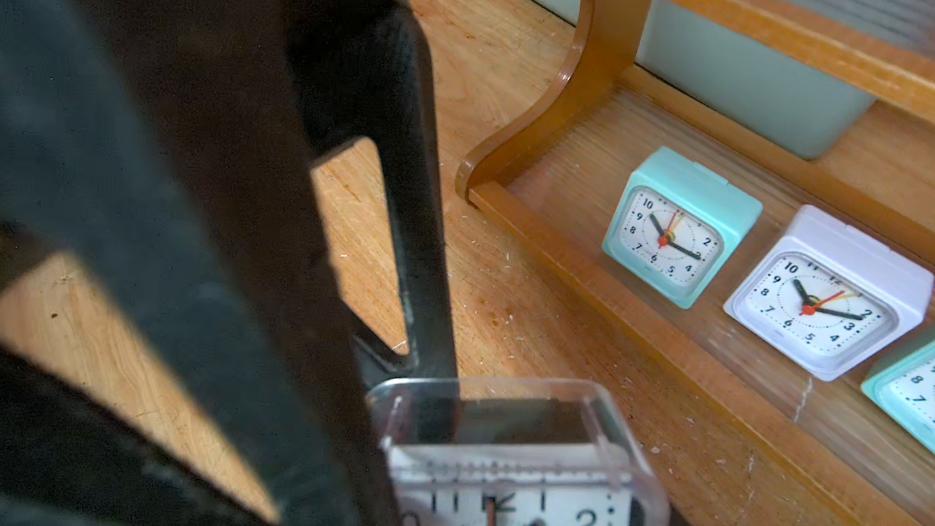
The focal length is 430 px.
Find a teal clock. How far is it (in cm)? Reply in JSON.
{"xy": [681, 222], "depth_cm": 21.6}
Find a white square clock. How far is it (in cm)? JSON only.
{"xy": [834, 294], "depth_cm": 19.8}
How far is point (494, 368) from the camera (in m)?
0.249
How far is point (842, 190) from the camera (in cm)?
29.5
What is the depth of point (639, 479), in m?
0.069
